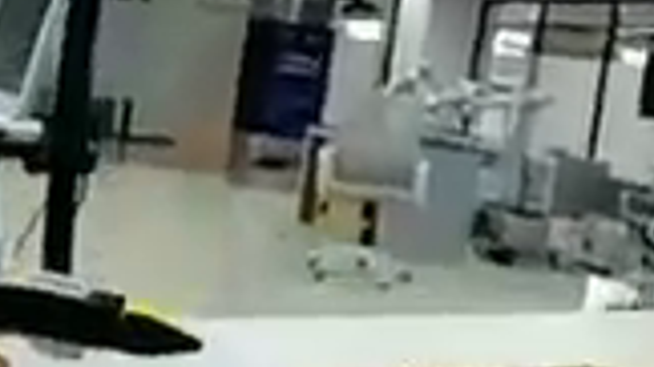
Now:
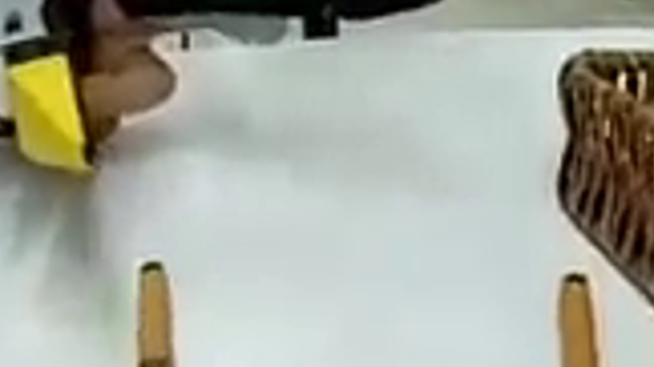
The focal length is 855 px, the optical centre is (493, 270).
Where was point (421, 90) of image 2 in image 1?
out of view
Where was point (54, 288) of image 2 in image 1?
out of view
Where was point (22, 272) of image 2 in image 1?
out of view
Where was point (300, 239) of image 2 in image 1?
out of view
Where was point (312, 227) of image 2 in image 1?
out of view
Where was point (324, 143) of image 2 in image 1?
out of view
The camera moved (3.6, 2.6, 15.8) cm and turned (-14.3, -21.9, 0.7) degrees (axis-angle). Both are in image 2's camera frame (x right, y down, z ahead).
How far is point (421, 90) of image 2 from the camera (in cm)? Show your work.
Same point in image 1: out of view, so can't triangulate
Depth by eye ≈ 50.1 cm
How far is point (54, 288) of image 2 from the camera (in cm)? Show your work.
Same point in image 1: out of view, so can't triangulate
Depth by eye ≈ 23.9 cm
